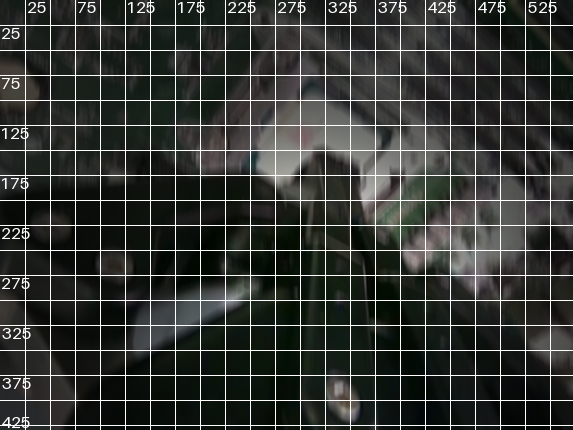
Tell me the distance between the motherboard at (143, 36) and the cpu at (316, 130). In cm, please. 7.6 cm
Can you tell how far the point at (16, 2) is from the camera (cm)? 16.6 cm
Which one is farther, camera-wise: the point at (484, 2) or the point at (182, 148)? the point at (182, 148)
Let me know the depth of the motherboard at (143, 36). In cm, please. 17.1 cm
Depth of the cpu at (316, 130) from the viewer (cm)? 18.0 cm
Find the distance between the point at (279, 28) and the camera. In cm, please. 16.5 cm
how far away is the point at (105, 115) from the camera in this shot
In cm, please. 18.9 cm
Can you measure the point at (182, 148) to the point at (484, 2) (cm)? 12.9 cm
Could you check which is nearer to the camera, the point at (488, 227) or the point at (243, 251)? the point at (243, 251)
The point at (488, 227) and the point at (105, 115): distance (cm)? 17.7 cm
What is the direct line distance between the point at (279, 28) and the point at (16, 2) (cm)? 10.0 cm
